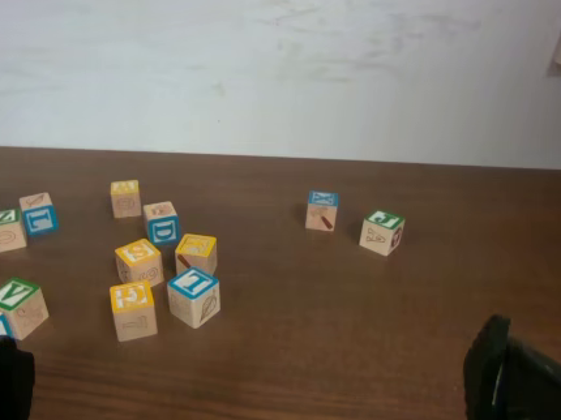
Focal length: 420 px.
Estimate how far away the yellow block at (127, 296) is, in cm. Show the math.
Physical span ≈ 2.9 cm
Opposite edges: (112, 300), (150, 292)
Span in the image = √((150 - 112)² + (300 - 292)²) = 39 px
Distance = focal length · physical span / span in the image = 420 · 2.9 / 39 = 31.2 cm
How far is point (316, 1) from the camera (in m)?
0.517
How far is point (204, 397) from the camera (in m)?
0.280
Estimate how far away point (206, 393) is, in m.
0.282
